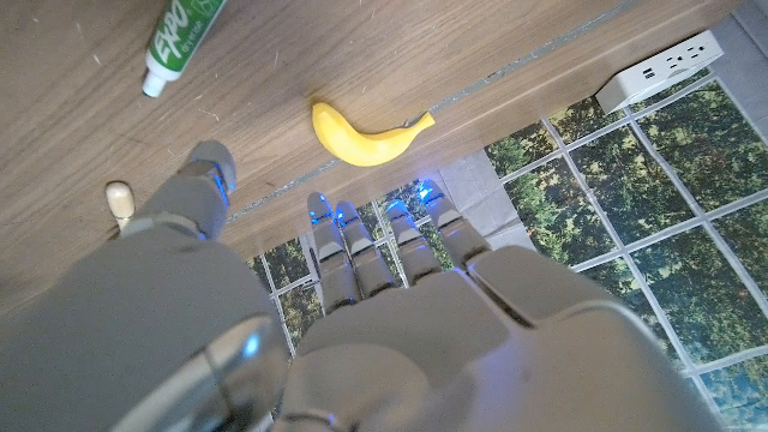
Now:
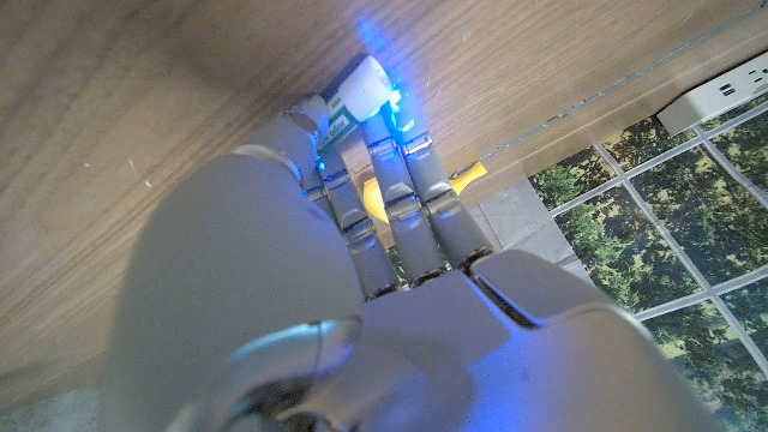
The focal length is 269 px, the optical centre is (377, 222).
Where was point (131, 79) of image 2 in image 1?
out of view
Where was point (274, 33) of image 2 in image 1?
out of view
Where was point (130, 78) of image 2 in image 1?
out of view
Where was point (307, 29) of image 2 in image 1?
out of view
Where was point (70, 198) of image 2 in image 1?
out of view
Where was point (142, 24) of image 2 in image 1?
out of view
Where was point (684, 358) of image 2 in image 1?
hidden
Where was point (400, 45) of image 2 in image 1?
out of view
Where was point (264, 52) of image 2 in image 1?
out of view
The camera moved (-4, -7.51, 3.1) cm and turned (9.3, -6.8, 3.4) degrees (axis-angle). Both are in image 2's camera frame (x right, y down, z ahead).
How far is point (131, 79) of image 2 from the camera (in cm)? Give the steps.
Same point in image 1: out of view, so can't triangulate
Estimated depth ~ 7.7 cm
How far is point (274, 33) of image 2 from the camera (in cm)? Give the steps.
Same point in image 1: out of view, so can't triangulate
Estimated depth ~ 8.2 cm
